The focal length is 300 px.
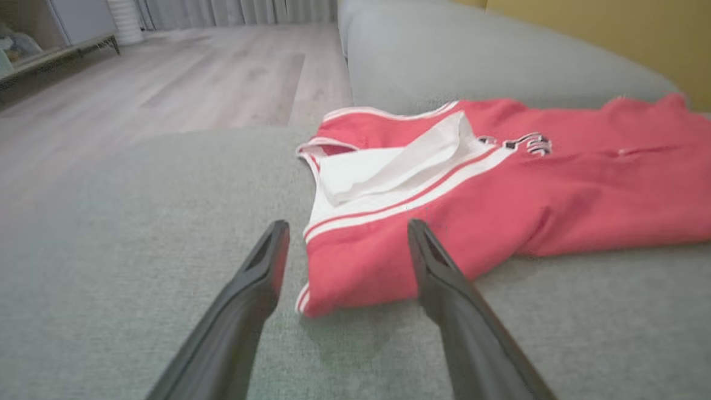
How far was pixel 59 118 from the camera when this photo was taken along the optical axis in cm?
126.2

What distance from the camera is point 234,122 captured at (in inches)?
46.41

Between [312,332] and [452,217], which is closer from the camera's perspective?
[312,332]

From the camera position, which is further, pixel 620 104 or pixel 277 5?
pixel 277 5

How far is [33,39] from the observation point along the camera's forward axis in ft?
5.458

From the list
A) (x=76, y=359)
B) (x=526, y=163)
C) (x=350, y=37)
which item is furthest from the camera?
(x=350, y=37)

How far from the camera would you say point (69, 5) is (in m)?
1.690

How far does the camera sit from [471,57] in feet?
1.781

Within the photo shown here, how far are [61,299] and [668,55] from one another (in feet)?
3.161

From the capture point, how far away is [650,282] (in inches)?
5.50

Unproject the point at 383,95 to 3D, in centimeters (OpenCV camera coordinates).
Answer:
(5.1, -19.2, 55.1)

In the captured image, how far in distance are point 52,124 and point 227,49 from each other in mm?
1331

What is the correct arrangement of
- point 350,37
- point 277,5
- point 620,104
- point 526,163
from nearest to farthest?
point 526,163 → point 620,104 → point 350,37 → point 277,5

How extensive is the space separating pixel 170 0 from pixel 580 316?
3.928 m

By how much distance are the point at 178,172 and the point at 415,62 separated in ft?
1.564

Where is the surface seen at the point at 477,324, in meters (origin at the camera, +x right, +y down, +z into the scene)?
(0.027, 0.027, 0.064)

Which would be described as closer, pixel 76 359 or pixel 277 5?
pixel 76 359

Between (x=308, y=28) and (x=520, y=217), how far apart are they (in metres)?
3.167

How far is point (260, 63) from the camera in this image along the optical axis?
6.155 feet

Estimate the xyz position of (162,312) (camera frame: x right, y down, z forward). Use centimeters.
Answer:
(-9.2, 5.4, 13.6)

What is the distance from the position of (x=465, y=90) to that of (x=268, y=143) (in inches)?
13.36

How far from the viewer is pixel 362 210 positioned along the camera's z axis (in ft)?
0.551

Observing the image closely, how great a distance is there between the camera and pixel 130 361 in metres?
0.119
